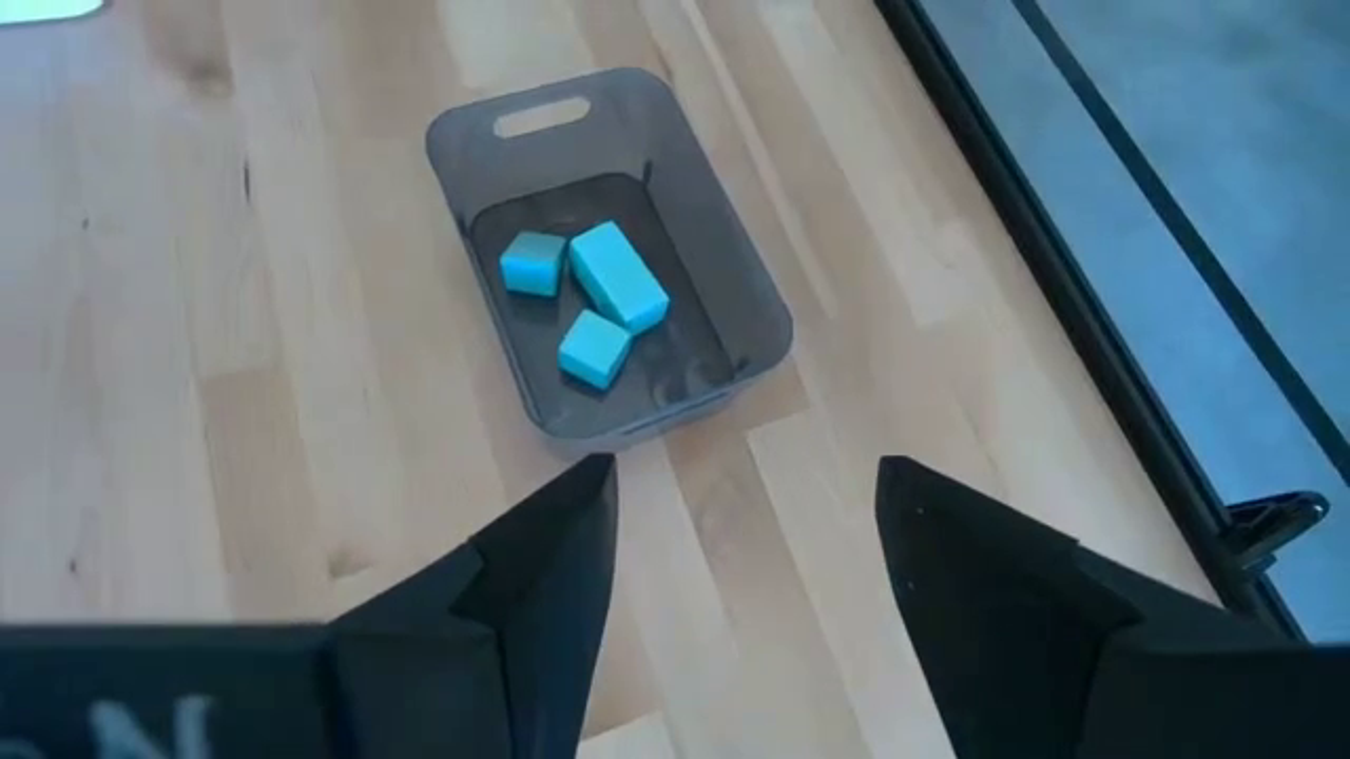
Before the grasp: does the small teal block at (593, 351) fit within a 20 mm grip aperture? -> No.
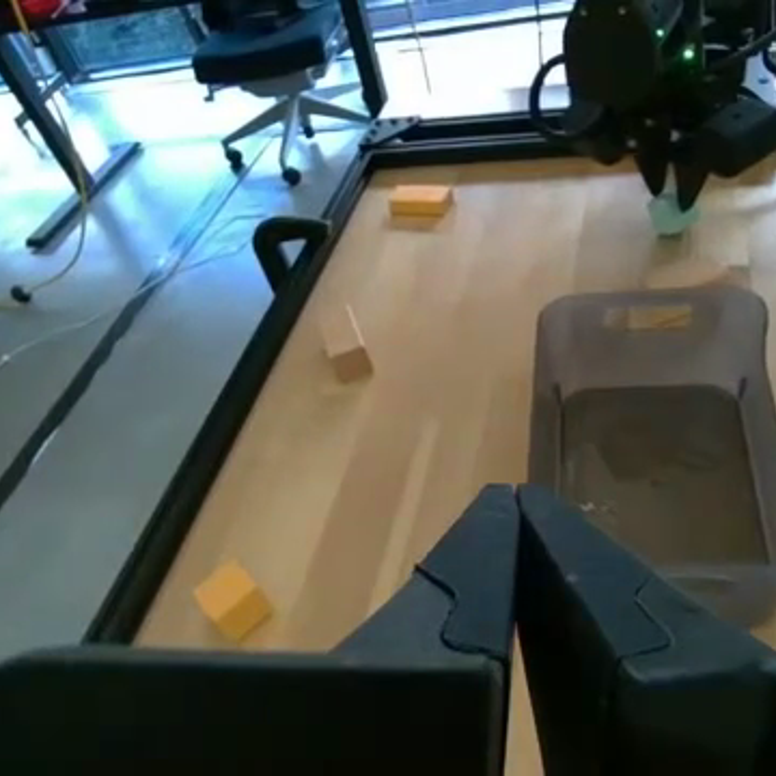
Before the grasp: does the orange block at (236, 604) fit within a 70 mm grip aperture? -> Yes.
